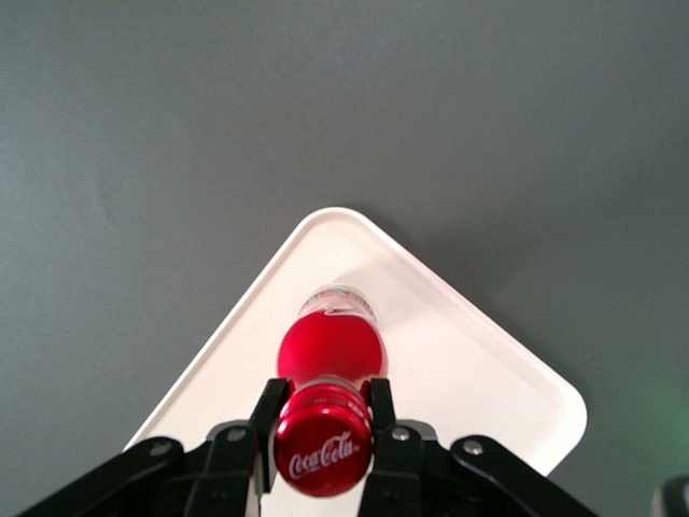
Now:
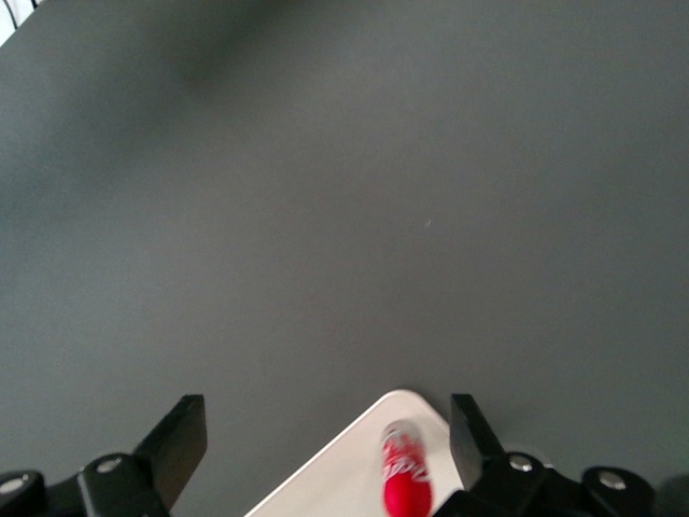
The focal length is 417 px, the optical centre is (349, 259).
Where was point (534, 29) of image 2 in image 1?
out of view
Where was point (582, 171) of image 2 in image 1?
out of view
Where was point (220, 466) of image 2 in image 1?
[74, 386]
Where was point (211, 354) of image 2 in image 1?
[32, 211]
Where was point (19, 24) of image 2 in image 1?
out of view
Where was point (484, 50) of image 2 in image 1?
out of view
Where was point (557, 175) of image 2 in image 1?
out of view
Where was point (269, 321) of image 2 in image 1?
[113, 145]
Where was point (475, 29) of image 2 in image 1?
out of view
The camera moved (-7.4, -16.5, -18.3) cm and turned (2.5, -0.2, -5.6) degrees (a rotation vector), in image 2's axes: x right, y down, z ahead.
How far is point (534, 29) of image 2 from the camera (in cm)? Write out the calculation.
Match in image 1: out of view, so can't triangulate
Depth ~ 45.5 cm
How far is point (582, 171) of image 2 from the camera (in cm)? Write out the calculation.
Match in image 1: out of view, so can't triangulate
Depth ~ 46.7 cm
